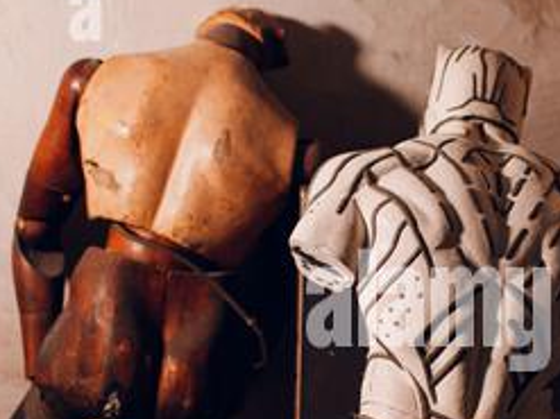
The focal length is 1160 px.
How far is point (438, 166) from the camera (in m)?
1.55
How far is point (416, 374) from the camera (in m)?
1.50
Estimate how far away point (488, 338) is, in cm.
152.2
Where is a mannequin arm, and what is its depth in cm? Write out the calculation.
Pixel: (48, 214)
Edge pixels: (26, 374), (73, 64)
Apparent size = √((73 - 26)² + (374 - 64)²) = 314 px
True size ≈ 52.3 cm
Distance = focal length · true size / apparent size = 1160 · 52.3 / 314 = 193.2 cm
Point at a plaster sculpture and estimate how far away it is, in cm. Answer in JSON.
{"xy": [443, 390], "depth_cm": 150.6}
